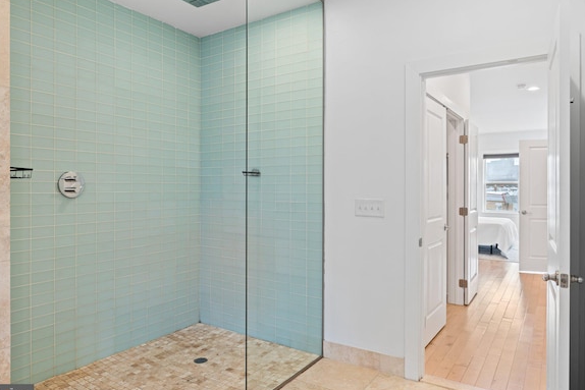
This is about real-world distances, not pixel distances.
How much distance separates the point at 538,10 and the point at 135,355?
347 centimetres

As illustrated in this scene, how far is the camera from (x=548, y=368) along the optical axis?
2083 mm

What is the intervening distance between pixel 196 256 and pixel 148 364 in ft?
3.42

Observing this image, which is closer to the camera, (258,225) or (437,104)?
(258,225)

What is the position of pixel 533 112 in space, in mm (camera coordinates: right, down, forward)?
(4062, -1392, 6753)

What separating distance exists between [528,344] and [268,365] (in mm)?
2229

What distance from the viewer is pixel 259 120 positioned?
2.44 metres

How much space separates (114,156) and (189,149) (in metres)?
0.75

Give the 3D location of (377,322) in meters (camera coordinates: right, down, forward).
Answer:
(0.57, 0.86, 2.72)

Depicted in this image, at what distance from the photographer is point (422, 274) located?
2.64m

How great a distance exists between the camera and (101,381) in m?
2.60

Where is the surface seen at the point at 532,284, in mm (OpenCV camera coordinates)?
(3228, 1206, 5420)

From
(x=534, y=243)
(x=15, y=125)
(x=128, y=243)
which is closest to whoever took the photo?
(x=15, y=125)

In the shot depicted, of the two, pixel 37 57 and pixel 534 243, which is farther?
pixel 534 243

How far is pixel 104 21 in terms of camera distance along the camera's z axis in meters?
2.90

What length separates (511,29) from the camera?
2283mm

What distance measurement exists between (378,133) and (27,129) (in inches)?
88.1

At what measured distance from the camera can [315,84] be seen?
283 centimetres

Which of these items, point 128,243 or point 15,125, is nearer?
point 15,125

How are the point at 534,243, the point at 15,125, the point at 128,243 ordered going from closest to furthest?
the point at 15,125
the point at 128,243
the point at 534,243

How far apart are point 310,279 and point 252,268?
55 cm

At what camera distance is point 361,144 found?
276 centimetres

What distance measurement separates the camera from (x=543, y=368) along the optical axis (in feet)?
9.33
